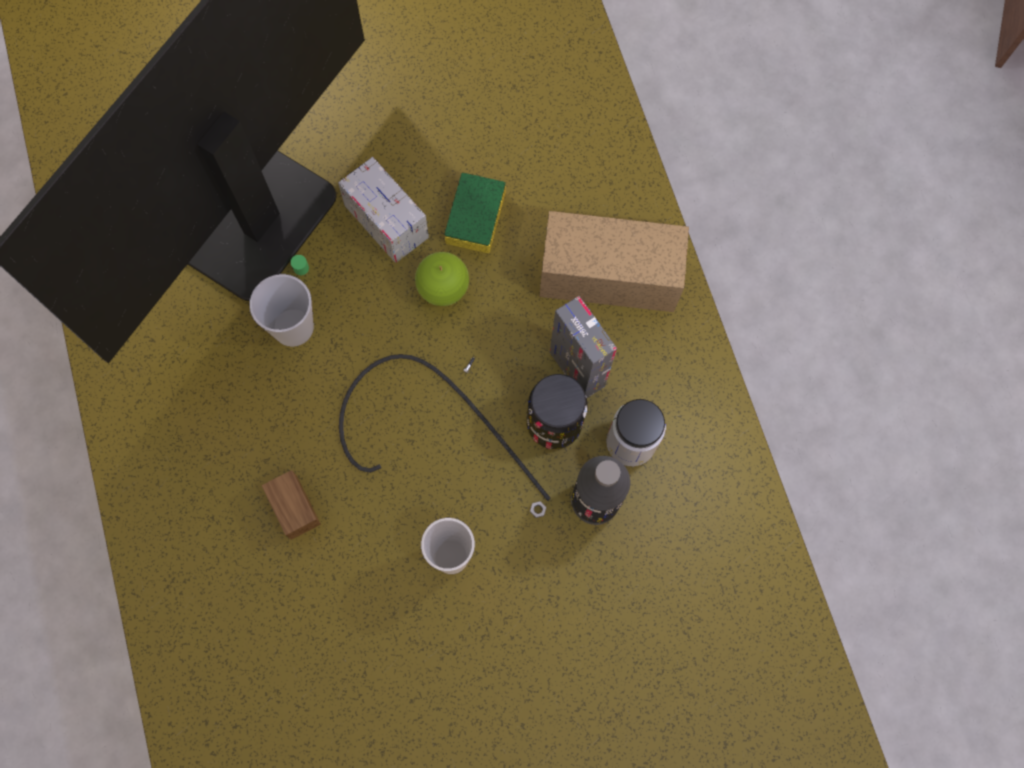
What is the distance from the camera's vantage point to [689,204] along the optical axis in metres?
2.422

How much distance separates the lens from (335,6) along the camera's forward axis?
5.028ft

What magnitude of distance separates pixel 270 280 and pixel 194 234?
117 millimetres

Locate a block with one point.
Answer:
(291, 505)

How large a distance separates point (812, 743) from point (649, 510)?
0.367m

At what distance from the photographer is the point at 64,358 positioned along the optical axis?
2310mm

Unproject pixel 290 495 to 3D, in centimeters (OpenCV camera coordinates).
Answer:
(-29.7, 15.0, 152.7)

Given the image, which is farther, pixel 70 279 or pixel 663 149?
pixel 663 149

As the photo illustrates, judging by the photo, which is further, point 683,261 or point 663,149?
point 663,149

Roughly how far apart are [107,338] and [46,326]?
94.6cm

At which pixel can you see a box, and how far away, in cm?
(614, 261), 156.9 cm

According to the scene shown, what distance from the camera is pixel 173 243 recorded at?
150.0 centimetres

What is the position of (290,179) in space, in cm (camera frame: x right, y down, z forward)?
(-33.0, -30.4, 169.4)

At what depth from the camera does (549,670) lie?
1507mm

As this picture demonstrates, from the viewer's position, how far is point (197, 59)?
4.293 feet

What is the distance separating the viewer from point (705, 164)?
244.9 centimetres

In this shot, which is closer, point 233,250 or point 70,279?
point 70,279

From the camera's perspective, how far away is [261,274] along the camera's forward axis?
1651mm

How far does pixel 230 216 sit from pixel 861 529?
4.395 feet
